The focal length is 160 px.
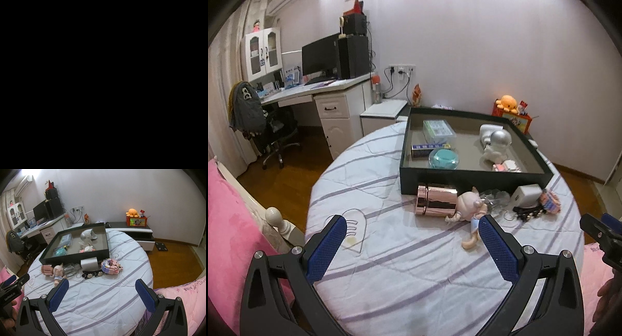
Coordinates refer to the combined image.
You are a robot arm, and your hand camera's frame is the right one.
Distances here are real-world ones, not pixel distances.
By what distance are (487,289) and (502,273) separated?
0.115 meters

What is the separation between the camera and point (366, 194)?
0.239 m

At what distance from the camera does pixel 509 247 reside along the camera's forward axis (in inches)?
2.58

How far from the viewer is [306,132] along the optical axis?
6.076 feet

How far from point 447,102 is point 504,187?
4.223 feet

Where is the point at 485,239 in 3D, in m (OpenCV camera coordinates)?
(0.050, 0.047, 0.091)

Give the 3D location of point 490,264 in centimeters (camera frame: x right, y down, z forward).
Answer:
(10.0, 11.8, 15.7)

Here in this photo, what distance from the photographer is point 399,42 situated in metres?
1.031

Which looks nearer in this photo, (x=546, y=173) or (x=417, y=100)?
(x=546, y=173)

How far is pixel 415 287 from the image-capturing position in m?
0.141

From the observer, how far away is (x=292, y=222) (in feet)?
2.914

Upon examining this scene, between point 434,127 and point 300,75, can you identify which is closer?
point 434,127

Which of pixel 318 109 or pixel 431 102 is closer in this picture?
pixel 318 109

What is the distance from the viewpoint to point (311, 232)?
18.5 centimetres

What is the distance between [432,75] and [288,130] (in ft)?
5.361

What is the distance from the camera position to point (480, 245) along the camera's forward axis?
17.8 centimetres

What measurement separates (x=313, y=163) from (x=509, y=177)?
1617mm
